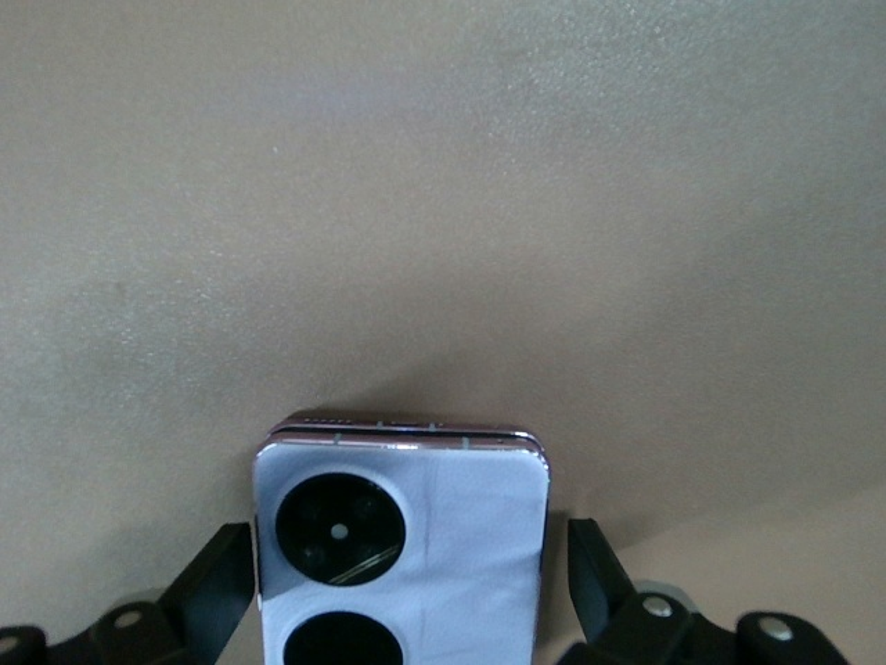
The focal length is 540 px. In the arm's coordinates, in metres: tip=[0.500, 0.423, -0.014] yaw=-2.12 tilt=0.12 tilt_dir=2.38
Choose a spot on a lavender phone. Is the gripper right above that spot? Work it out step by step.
Lavender phone: pixel (417, 532)
Where the gripper would land: (411, 529)
Gap right in the image ~ 0.004 m
Gap up in the image ~ 0.020 m
Image right, in the arm's axes = (cos(yaw), sin(yaw)) = (cos(-2.12), sin(-2.12)) = (-0.522, -0.853)
Image up, in the arm's axes = (-sin(yaw), cos(yaw)) = (0.853, -0.522)
Move = gap right * image right + gap up * image up = 0.004 * (-0.522, -0.853) + 0.020 * (0.853, -0.522) = (0.015, -0.014) m
Goal = tip + move = (0.500, 0.423) + (0.015, -0.014) = (0.515, 0.409) m
Distance to move = sqrt(0.015**2 + (-0.014)**2) = 0.021 m
Lined up (within 0.02 m)? 0.021 >= 0.02, so no
